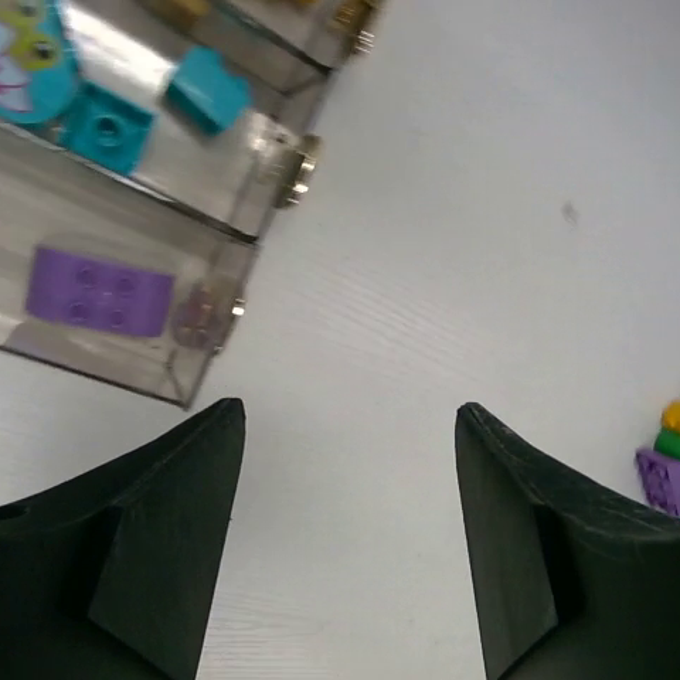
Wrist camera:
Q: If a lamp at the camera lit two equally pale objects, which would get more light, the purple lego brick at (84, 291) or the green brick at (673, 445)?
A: the purple lego brick
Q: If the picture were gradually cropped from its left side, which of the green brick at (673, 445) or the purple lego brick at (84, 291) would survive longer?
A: the green brick
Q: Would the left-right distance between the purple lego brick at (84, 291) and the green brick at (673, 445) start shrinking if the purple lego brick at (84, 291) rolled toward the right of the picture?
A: yes
